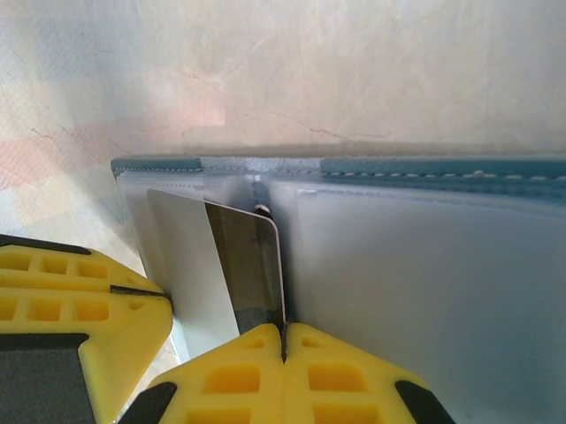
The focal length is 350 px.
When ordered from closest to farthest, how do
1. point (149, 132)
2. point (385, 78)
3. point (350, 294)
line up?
point (385, 78)
point (350, 294)
point (149, 132)

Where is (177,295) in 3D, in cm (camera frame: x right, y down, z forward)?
(-3.7, 3.0, 12.8)

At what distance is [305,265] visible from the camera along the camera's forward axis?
88mm

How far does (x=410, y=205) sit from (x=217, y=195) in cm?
5.0

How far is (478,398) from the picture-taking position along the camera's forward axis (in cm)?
7.3

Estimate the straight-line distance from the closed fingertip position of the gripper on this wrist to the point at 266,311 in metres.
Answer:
0.01

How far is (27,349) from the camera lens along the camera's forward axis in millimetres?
86

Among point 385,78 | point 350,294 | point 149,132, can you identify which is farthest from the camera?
point 149,132

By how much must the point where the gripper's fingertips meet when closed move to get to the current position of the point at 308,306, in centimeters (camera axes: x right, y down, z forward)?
(0.6, -1.0, 0.0)

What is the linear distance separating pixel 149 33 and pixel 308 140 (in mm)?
58

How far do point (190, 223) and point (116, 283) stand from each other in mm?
42

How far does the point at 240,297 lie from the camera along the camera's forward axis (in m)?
0.10

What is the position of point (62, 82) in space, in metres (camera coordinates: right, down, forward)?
(-0.089, -0.054, 0.142)

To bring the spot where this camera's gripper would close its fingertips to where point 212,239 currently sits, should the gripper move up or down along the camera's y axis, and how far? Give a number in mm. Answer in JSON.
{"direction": "up", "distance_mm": 27}

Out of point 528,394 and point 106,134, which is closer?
point 528,394

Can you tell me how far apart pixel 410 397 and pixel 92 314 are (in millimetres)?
97

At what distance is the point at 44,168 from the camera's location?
0.655ft

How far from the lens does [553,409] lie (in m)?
0.06

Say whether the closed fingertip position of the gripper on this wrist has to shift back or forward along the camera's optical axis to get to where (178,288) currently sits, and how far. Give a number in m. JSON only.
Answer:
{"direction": "forward", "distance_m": 0.032}

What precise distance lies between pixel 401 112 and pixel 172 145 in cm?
7.4

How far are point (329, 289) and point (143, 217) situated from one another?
7.1cm

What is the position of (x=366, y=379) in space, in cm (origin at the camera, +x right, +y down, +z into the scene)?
(1.7, 3.1, 6.5)

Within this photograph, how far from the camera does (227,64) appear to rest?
3.26 inches

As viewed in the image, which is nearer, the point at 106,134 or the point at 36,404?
the point at 36,404

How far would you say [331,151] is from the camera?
74 millimetres

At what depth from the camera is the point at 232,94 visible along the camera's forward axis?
3.38 inches

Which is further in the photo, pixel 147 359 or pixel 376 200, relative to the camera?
pixel 147 359
